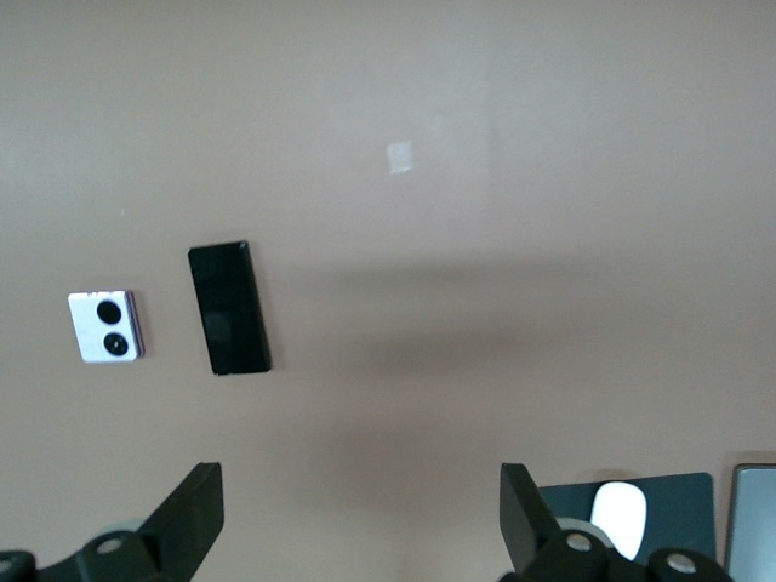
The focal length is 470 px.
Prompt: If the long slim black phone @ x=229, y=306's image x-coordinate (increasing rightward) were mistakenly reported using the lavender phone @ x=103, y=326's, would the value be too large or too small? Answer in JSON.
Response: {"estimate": "too small"}

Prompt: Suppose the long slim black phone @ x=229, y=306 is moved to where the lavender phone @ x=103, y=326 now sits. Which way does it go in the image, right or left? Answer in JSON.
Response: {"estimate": "left"}

